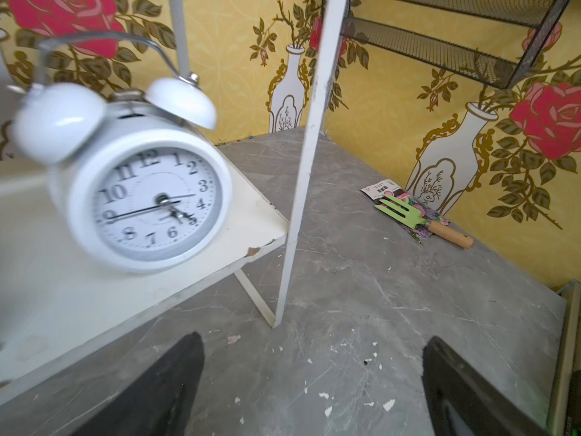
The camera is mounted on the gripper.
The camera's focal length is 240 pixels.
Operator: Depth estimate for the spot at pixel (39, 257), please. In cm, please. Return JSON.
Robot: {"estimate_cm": 16.5}
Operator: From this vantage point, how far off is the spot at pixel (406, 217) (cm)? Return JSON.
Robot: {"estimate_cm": 49.5}
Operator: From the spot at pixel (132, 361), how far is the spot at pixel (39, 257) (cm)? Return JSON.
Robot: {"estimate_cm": 16.0}
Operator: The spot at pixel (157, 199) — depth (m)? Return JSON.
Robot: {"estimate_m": 0.145}
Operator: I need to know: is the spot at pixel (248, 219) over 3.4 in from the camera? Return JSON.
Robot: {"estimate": true}
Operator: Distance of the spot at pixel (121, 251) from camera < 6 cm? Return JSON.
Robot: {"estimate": false}
